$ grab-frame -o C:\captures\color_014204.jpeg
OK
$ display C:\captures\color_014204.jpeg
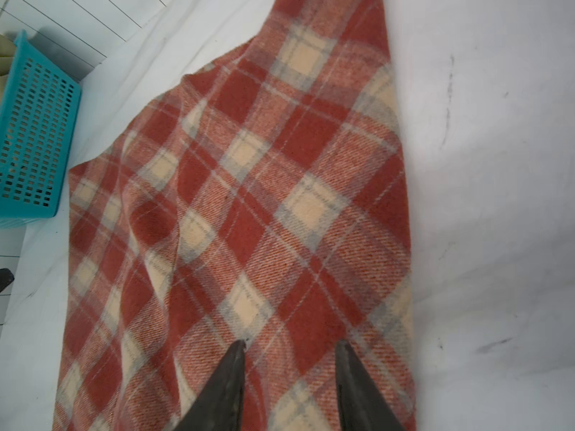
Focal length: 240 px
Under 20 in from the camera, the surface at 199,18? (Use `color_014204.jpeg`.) Yes
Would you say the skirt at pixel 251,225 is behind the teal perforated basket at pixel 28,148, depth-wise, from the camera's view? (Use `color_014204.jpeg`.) No
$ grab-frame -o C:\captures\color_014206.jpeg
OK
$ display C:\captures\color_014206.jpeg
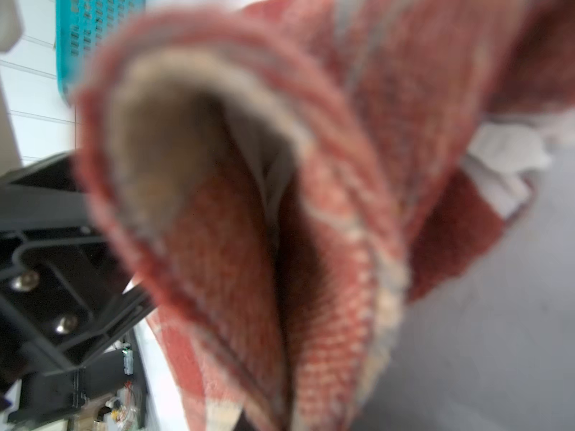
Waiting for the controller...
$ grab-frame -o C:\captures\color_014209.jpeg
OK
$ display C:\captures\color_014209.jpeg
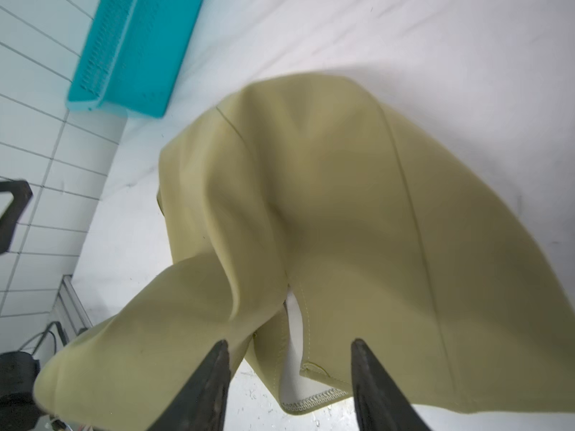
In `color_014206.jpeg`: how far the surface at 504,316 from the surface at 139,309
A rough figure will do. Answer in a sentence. distance from the surface at 504,316 to the surface at 139,309 is roughly 5 in
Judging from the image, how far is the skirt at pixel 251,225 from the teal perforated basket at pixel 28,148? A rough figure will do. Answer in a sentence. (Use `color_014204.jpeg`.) The distance of the skirt at pixel 251,225 from the teal perforated basket at pixel 28,148 is about 20 in.
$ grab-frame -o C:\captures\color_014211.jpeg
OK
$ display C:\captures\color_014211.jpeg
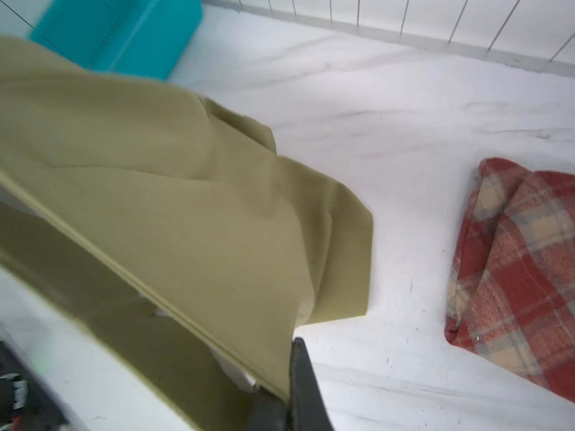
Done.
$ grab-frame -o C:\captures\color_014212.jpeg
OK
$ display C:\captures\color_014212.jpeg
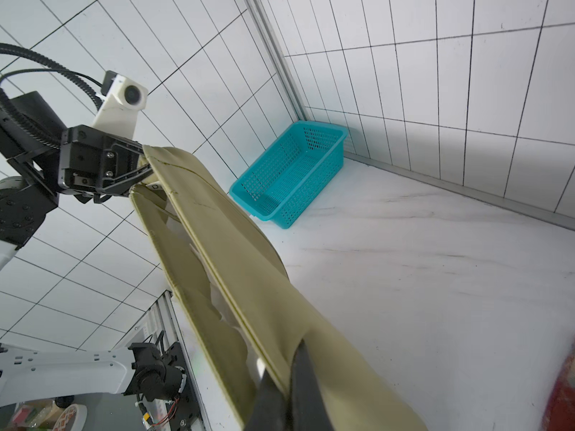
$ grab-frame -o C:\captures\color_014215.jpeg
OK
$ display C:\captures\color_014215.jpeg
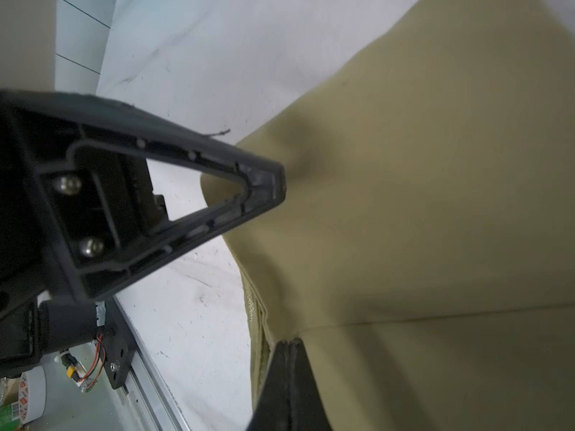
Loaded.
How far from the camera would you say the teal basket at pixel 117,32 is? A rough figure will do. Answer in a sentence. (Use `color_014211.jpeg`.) The picture puts the teal basket at pixel 117,32 at a depth of 21 in.
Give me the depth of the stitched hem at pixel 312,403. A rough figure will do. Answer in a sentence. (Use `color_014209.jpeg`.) The camera sees the stitched hem at pixel 312,403 at a depth of 8 in.
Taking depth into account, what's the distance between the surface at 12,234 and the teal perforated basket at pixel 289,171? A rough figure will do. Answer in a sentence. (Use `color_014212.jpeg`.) Between the surface at 12,234 and the teal perforated basket at pixel 289,171, the distance is 27 in.
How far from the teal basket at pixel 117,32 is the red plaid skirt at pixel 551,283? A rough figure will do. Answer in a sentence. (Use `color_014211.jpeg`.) The distance from the red plaid skirt at pixel 551,283 to the teal basket at pixel 117,32 is 33 in.
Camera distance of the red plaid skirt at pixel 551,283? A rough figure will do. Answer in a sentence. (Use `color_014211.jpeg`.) The range from the camera to the red plaid skirt at pixel 551,283 is 9 in.
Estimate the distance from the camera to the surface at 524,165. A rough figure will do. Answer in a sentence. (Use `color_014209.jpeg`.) Relative to the camera, the surface at 524,165 sits at a depth of 6 in.
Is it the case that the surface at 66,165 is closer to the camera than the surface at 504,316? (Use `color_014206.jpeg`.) No
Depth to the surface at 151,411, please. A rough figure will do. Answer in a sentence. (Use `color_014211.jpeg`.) The surface at 151,411 appears at a camera distance of 13 in.
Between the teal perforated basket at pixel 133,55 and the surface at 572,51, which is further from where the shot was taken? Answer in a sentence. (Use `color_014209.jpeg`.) Checking the surface at 572,51 against the teal perforated basket at pixel 133,55, the farther from the camera turns out to be the teal perforated basket at pixel 133,55.
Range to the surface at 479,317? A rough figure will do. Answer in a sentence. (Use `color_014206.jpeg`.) The z-distance from the camera to the surface at 479,317 is 2 in.
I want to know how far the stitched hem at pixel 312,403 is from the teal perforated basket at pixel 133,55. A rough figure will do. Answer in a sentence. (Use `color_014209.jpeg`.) The distance of the stitched hem at pixel 312,403 from the teal perforated basket at pixel 133,55 is about 20 in.
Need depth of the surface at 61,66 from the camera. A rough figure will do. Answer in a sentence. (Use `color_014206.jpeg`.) From the look of it, the surface at 61,66 is 13 in from the camera.
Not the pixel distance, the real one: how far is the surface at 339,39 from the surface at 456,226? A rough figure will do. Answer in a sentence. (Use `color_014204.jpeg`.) The distance of the surface at 339,39 from the surface at 456,226 is about 6 in.
